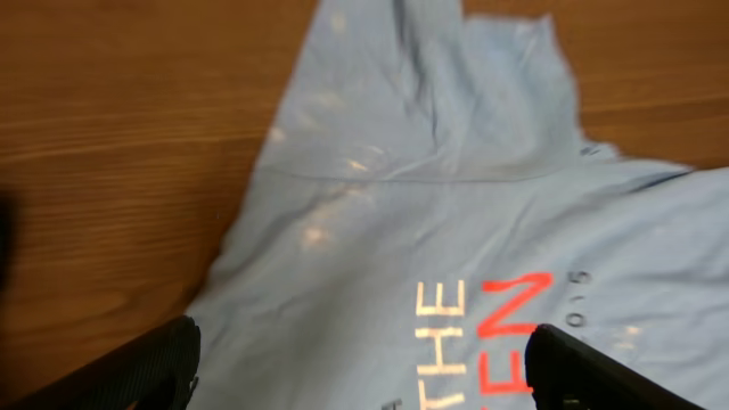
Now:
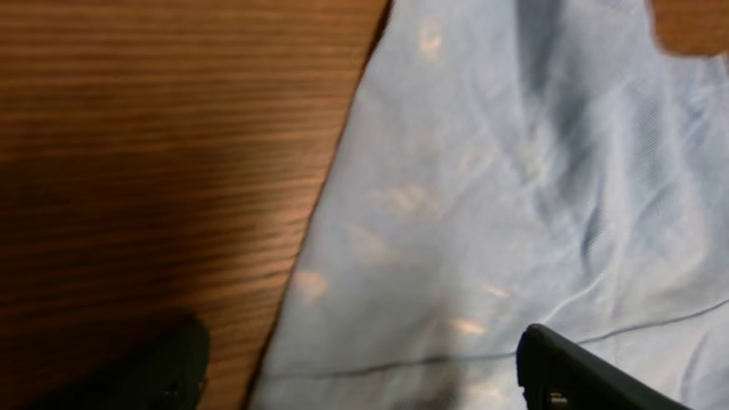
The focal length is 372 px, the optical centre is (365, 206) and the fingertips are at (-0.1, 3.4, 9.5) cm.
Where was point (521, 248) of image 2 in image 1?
[392, 129]
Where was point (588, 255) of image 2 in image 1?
[435, 136]
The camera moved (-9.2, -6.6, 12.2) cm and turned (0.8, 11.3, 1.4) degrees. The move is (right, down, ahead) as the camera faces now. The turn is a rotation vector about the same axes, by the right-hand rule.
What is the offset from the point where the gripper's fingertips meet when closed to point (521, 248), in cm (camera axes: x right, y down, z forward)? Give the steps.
Match in image 1: (392, 129)
Lens distortion: small
With the camera's turn undone = (392, 129) rotated by (-0.8, -11.3, -1.4) degrees = (317, 134)
Disparity in x = 317 - 521 = -204 px
Pixels from centre = 317 - 365 = -48 px
Depth = (focal length × move right - pixels from centre × move ahead) / disparity = (372 × (-9.2) - (-48) × 12.2) / (-204) = (-3422.4 - (-585.6)) / (-204) = -2836.8 / (-204) = 13.9 cm
Right of the camera = (x - centre x) × depth / focal length = (521 - 365) × 13.9 / 372 = 5.8 cm
Down from the camera = (y - centre y) × depth / focal length = (248 - 206) × 13.9 / 372 = 1.6 cm
Offset = (right, down, depth) - fingertips = (5.8, 1.6, 13.9) - (-0.1, 3.4, 9.5) = (5.9, -1.8, 4.4) cm
Would the fingertips close on that exact spot? no
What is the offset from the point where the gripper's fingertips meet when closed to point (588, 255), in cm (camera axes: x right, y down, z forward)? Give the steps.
Match in image 1: (435, 136)
Lens distortion: small
With the camera's turn undone = (435, 136) rotated by (-0.8, -11.3, -1.4) degrees = (359, 142)
Disparity in x = 359 - 588 = -229 px
Pixels from centre = 359 - 365 = -6 px
Depth = (focal length × move right - pixels from centre × move ahead) / disparity = (372 × (-9.2) - (-6) × 12.2) / (-229) = (-3422.4 - (-73.2)) / (-229) = -3349.2 / (-229) = 14.6 cm
Right of the camera = (x - centre x) × depth / focal length = (588 - 365) × 14.6 / 372 = 8.8 cm
Down from the camera = (y - centre y) × depth / focal length = (255 - 206) × 14.6 / 372 = 1.9 cm
Offset = (right, down, depth) - fingertips = (8.8, 1.9, 14.6) - (-0.1, 3.4, 9.5) = (8.9, -1.5, 5.1) cm
Would the fingertips close on that exact spot? no
